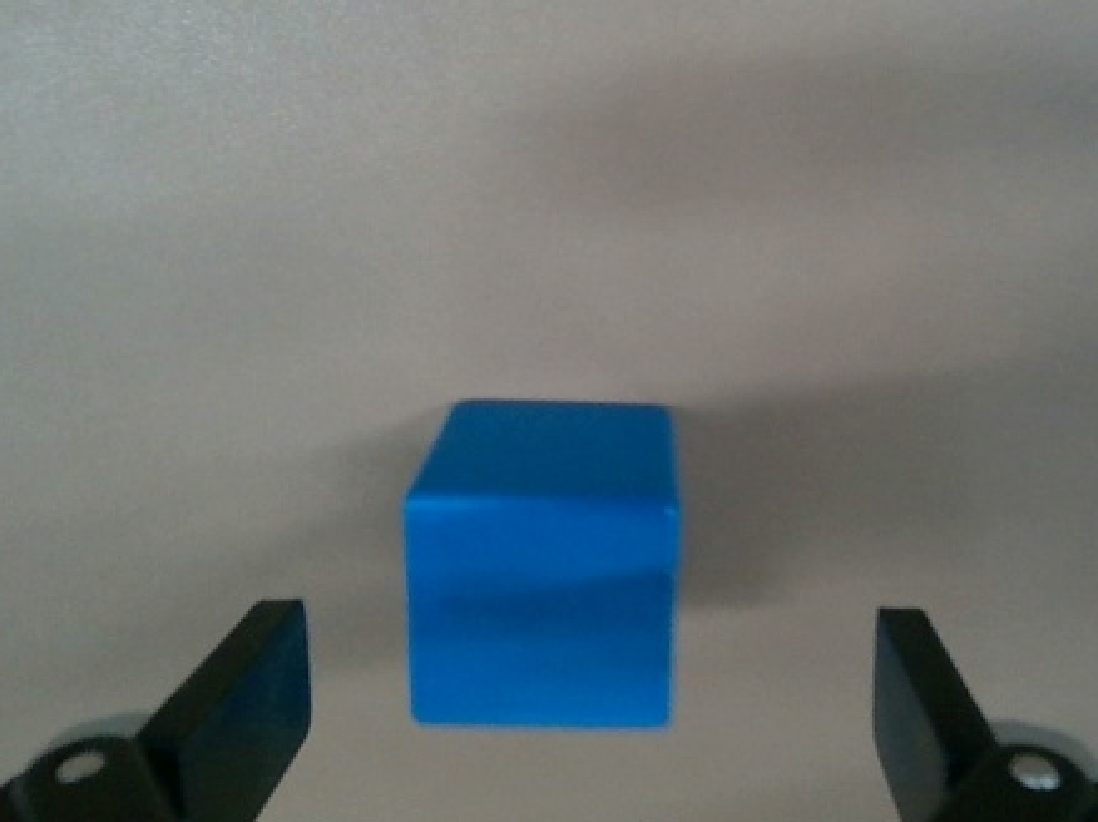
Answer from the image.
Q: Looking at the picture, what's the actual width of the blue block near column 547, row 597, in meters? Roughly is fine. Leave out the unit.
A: 0.05
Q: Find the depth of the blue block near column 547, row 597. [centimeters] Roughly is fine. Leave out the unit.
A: 18
